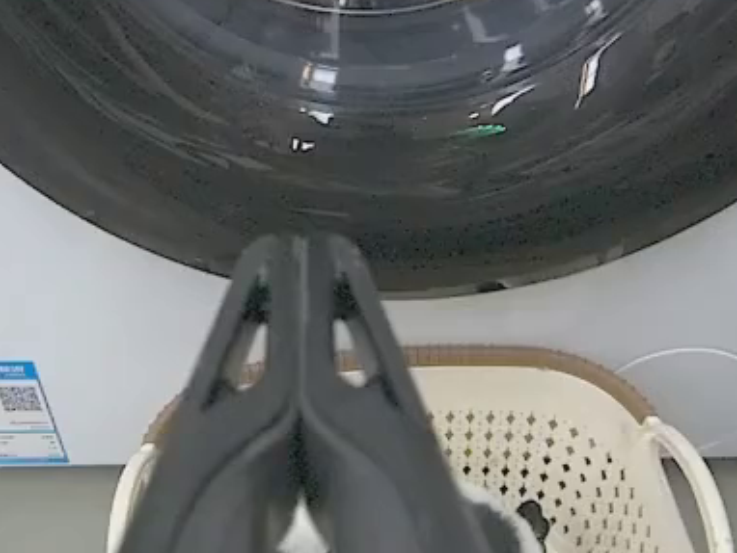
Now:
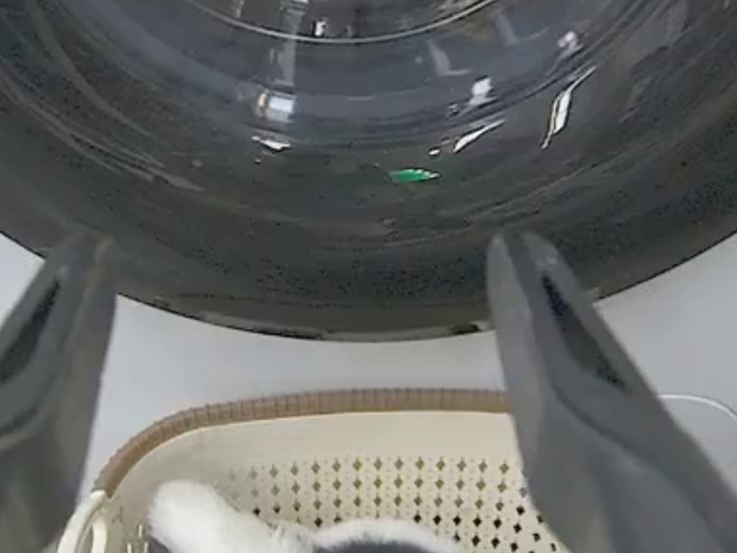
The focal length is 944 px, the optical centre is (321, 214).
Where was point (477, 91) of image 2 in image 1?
[509, 57]
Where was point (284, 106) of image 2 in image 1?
[327, 78]
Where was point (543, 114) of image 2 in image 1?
[572, 78]
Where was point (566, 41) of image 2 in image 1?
[592, 8]
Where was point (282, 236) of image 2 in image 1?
[321, 199]
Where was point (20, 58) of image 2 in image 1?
[72, 35]
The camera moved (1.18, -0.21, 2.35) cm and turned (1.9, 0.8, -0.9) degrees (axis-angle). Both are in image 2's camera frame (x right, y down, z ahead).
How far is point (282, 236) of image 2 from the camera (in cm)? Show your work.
Same point in image 1: (321, 199)
Lens distortion: small
With the camera's turn undone = (321, 199) rotated by (-1.9, -0.8, 0.9) degrees = (308, 230)
Parallax in x = 308 − 282 = 26 px
Pixels from centre = 308 − 321 = -13 px
Depth = (focal length × move right − pixels from centre × move ahead) / parallax = (944 × 1.18 − (-13) × 2.35) / 26 = (1113.92 − (-30.55)) / 26 = 1144.47 / 26 = 44.0 cm
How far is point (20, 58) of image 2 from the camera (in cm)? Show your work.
Same point in image 1: (72, 35)
Lens distortion: small
With the camera's turn undone = (72, 35) rotated by (-1.9, -0.8, 0.9) degrees = (62, 63)
Parallax in x = 62 − 20 = 42 px
Pixels from centre = 62 − 321 = -259 px
Depth = (focal length × move right − pixels from centre × move ahead) / parallax = (944 × 1.18 − (-259) × 2.35) / 42 = (1113.92 − (-608.65)) / 42 = 1722.57 / 42 = 41.0 cm
